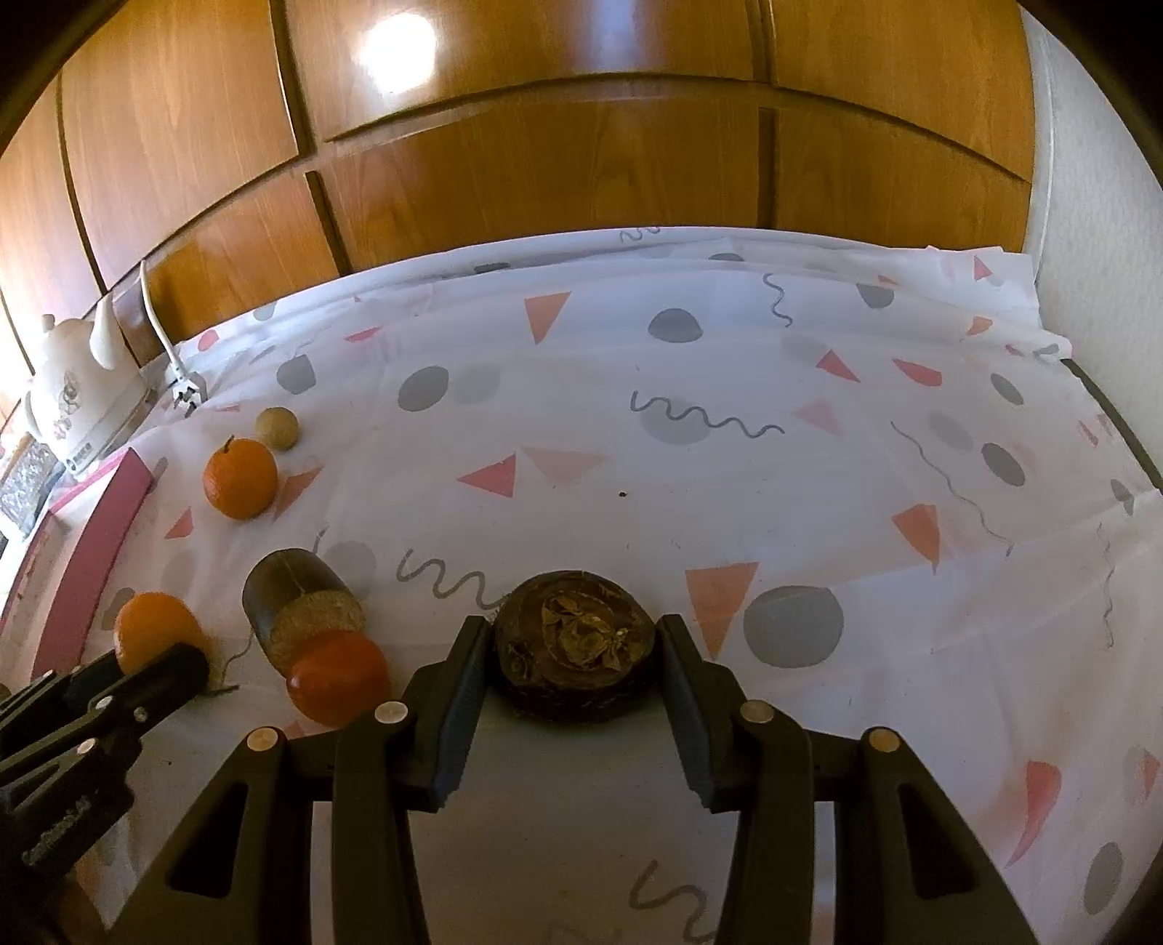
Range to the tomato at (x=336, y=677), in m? It's 0.099 m away.
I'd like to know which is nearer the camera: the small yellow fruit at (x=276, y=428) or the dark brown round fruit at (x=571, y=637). The dark brown round fruit is closest.
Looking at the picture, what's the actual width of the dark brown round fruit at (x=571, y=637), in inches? It's about 1.6 in across.
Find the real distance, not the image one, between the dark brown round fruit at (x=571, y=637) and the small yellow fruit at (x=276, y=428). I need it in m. Roughly 0.194 m in a straight line.
